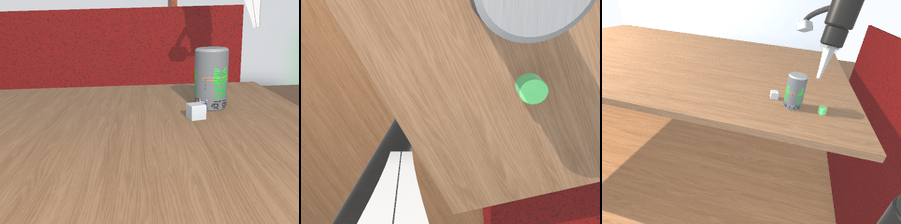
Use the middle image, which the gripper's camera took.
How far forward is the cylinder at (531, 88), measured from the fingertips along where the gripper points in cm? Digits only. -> 10.9
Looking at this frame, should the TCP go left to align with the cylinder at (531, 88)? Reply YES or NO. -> NO
